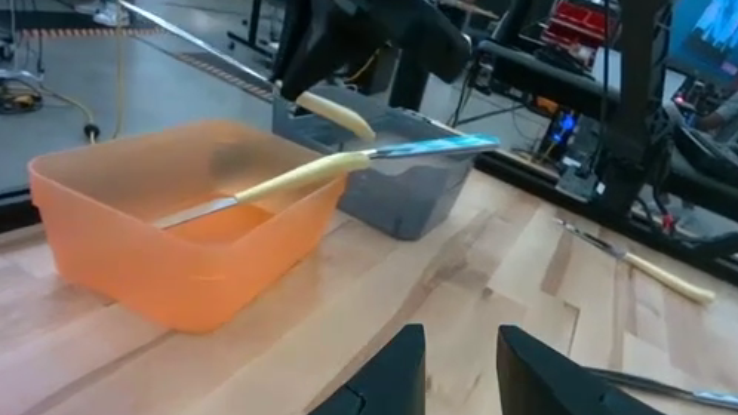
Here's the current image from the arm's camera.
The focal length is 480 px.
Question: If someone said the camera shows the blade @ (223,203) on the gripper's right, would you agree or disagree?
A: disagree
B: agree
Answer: A

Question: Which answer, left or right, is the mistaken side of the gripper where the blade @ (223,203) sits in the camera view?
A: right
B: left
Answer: A

